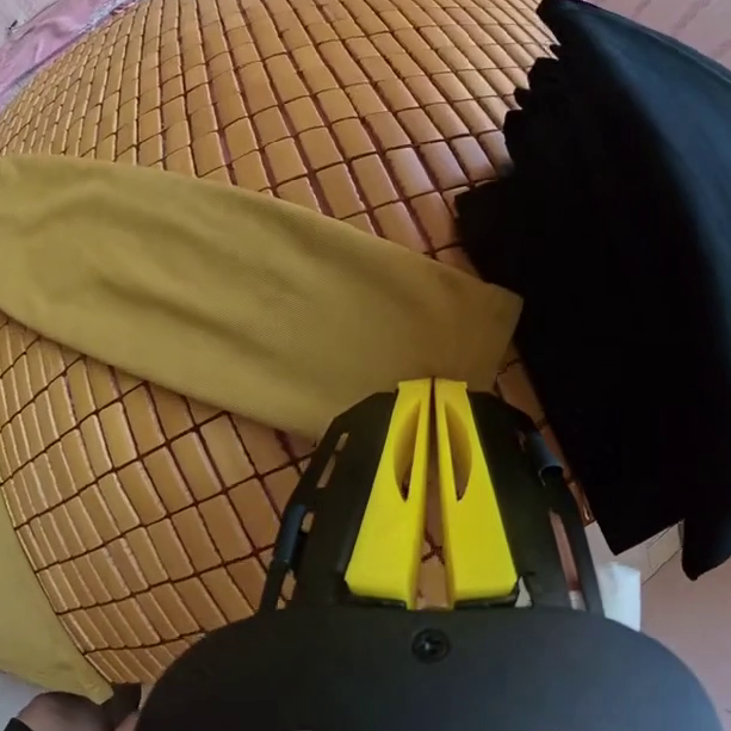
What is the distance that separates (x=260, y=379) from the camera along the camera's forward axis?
185mm

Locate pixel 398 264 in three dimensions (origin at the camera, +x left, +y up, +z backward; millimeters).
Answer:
(-18, 58, -184)

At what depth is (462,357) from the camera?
0.597 ft

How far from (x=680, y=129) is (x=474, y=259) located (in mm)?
138

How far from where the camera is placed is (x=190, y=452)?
0.185m

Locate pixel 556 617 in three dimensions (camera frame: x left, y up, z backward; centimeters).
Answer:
(-3.0, -4.2, -3.9)

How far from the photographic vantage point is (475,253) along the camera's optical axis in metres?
0.191

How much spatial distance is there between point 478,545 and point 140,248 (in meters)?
0.251

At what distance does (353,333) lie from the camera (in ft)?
0.612

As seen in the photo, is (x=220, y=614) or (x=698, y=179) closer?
(x=698, y=179)

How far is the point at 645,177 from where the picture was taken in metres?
0.088

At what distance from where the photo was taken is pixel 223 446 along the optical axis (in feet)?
0.607

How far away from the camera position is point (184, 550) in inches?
6.96

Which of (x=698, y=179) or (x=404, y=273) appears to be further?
(x=404, y=273)

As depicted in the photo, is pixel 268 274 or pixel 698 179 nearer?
pixel 698 179

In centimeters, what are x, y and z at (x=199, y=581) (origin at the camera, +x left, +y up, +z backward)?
(11.1, -13.2, -17.4)

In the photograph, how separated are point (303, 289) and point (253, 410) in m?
0.073

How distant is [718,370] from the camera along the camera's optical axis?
0.074 meters

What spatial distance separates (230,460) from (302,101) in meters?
0.260

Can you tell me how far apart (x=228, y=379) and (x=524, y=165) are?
21.4cm

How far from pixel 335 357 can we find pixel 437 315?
62 millimetres
